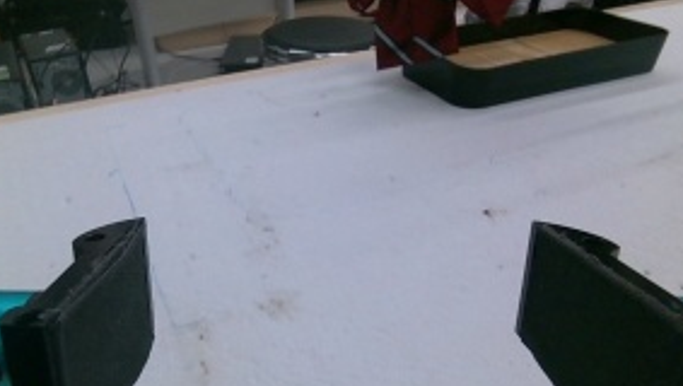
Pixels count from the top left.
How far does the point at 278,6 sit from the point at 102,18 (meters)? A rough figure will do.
Approx. 1.03 meters.

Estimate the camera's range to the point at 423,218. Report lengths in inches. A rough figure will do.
Approx. 11 inches.

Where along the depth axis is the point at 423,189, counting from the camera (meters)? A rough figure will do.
Approx. 0.30 meters.

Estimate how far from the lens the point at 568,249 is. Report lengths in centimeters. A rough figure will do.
Approx. 9 centimeters.

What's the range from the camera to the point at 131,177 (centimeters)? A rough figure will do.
Approx. 31 centimeters.

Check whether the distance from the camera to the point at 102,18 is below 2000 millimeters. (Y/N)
N.

